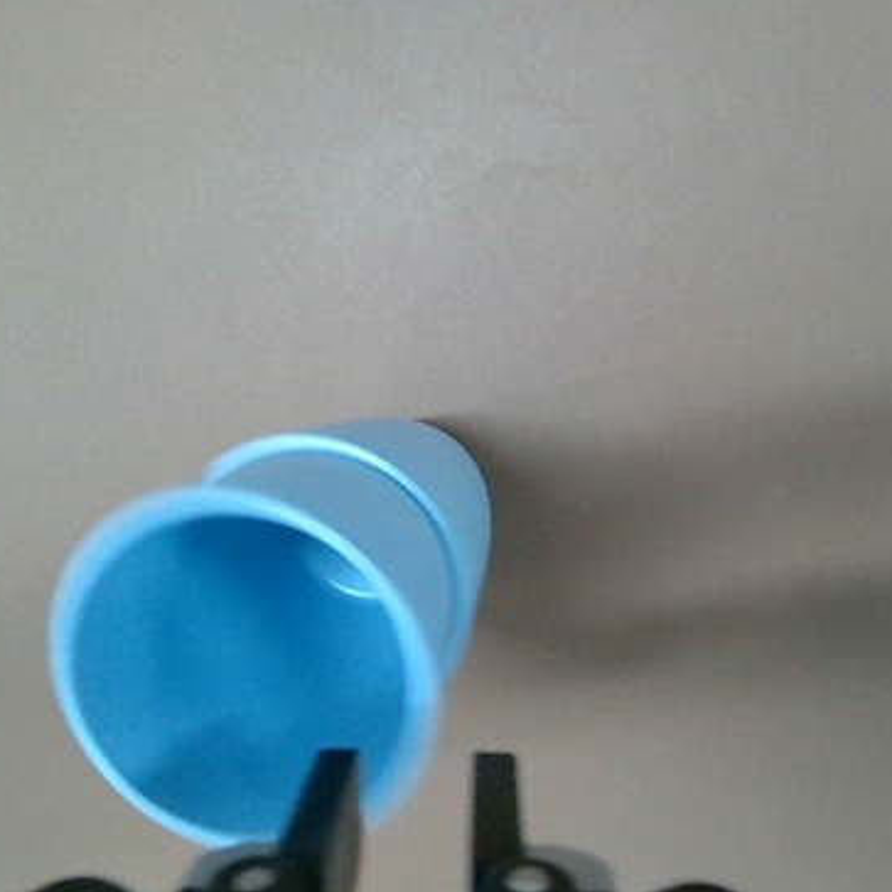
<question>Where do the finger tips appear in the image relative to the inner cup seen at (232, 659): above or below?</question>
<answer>below</answer>
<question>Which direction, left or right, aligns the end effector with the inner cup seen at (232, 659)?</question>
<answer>left</answer>
